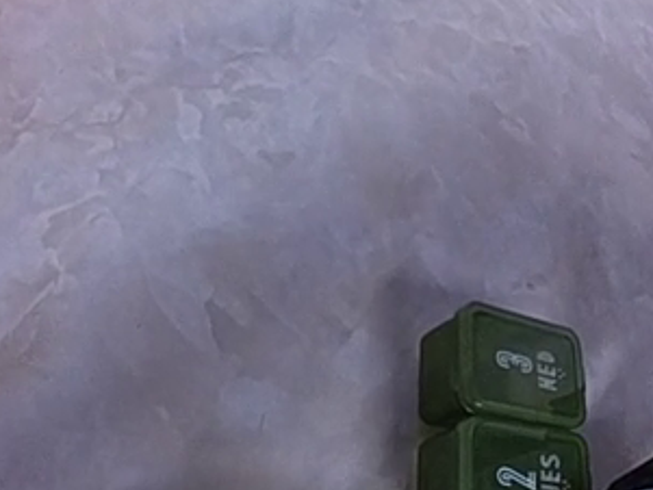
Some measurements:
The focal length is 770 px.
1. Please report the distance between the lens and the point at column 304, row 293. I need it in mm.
approximately 200 mm
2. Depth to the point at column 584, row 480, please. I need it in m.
approximately 0.180 m
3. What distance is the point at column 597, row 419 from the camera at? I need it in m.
approximately 0.227 m
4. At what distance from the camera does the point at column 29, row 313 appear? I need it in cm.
approximately 16.4 cm
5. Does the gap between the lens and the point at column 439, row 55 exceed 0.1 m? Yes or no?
yes
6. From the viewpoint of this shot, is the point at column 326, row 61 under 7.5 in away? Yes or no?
no
